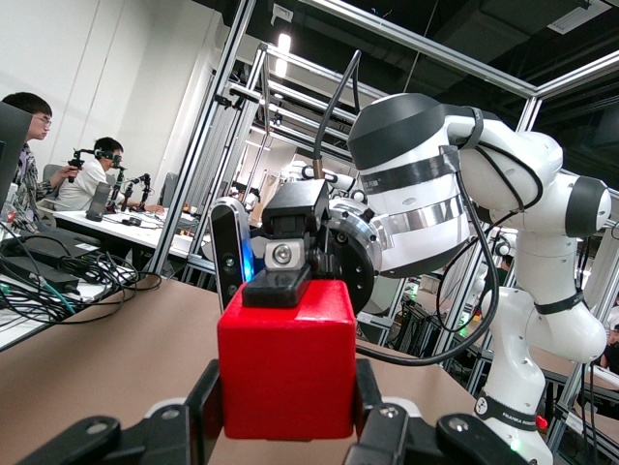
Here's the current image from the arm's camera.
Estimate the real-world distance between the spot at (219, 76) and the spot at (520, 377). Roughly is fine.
My estimate is 134 centimeters.
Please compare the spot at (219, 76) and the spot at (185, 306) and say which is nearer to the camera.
The spot at (185, 306), it seems.
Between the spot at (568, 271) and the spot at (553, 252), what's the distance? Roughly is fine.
About 6 centimeters.
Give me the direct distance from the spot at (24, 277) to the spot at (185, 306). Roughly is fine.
I'd say 44 centimeters.
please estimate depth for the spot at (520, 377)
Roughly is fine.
83 centimeters or so.
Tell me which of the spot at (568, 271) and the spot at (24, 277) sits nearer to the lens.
The spot at (568, 271), by the look of it.
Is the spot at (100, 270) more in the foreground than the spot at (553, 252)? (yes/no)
no
